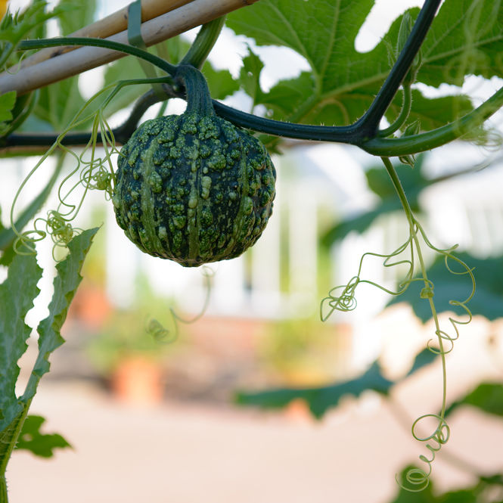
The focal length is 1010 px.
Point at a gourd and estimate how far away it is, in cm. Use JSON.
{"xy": [194, 183], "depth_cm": 58.2}
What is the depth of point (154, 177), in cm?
58.6
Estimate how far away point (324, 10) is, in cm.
73.2
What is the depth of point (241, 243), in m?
0.610
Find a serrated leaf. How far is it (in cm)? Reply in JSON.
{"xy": [59, 306], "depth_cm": 59.9}
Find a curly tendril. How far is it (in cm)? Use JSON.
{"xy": [426, 293], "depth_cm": 63.3}
